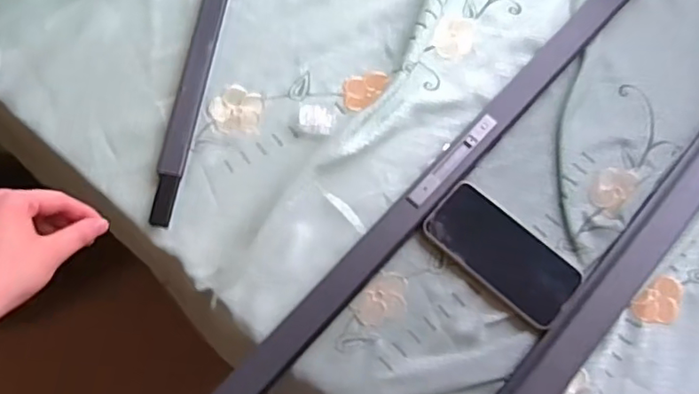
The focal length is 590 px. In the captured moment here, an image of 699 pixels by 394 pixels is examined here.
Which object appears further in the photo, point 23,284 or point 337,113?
point 337,113

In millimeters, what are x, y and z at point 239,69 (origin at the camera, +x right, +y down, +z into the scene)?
(-127, -146, 677)

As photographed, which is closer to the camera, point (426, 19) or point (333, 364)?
point (333, 364)

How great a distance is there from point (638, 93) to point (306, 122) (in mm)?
390

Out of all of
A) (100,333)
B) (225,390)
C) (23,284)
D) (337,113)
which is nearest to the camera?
(23,284)

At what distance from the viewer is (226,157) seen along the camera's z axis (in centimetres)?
64.4

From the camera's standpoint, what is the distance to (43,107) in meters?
0.645

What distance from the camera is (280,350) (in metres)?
0.572

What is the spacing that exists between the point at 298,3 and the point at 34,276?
0.436 meters

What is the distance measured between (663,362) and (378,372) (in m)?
0.289

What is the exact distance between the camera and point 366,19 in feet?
2.355

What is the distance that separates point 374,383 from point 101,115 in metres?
0.411

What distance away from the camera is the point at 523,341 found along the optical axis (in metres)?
0.587

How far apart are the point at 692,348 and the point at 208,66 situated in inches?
23.42

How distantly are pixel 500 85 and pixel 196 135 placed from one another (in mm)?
351

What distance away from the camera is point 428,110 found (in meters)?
0.672

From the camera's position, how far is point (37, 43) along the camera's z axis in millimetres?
664

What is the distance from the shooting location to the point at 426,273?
1.999ft

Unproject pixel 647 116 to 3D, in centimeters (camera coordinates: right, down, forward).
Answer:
(34.5, -9.3, 68.3)

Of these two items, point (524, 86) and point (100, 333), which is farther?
point (100, 333)

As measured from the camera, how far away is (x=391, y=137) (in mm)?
656

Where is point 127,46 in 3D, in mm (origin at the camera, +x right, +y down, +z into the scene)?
(-257, -174, 683)

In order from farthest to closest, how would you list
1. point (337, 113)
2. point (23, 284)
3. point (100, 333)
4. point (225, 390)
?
point (100, 333), point (337, 113), point (225, 390), point (23, 284)
